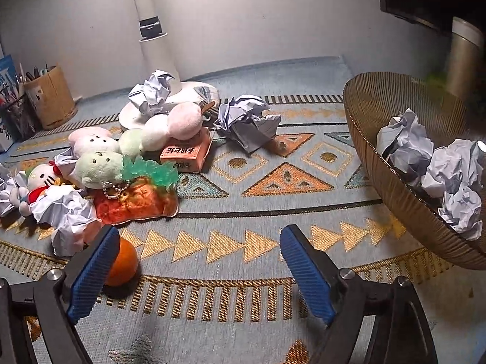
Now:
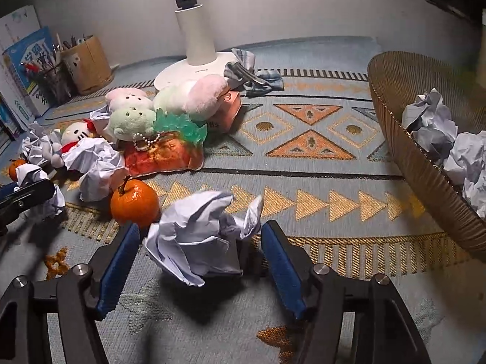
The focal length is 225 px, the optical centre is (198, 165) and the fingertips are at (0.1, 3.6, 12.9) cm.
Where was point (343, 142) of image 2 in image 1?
[319, 172]
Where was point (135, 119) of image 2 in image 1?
[103, 166]
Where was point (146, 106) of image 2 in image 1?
[112, 148]
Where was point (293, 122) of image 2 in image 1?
[266, 155]
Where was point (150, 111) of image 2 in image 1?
[117, 155]
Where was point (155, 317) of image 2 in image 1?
out of view
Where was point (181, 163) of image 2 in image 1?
[155, 210]
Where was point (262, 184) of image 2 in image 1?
[242, 227]
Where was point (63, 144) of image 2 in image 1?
[29, 190]
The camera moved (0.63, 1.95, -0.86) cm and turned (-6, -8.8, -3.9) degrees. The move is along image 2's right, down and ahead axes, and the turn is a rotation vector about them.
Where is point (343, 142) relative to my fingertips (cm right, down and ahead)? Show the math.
In image 1: (319, 172)
Lens distortion: too large to triangulate
Depth by eye ≈ 18.9 cm
Right of the camera ≈ 14.5 cm
Down from the camera ≈ -2.4 cm
Offset = (right, down, depth) - fingertips = (14.5, -2.4, 18.9) - (0.1, 3.6, 12.9) = (14.4, -6.0, 6.0) cm
Would the fingertips close on that exact spot? no
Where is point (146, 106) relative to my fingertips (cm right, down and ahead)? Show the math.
In image 1: (112, 148)
Lens distortion: too large to triangulate
Depth by eye ≈ 22.2 cm
Right of the camera ≈ -5.4 cm
Down from the camera ≈ -6.2 cm
Offset = (right, down, depth) - fingertips = (-5.4, -6.2, 22.2) - (0.1, 3.6, 12.9) = (-5.5, -9.8, 9.3) cm
Would the fingertips close on that exact spot? no
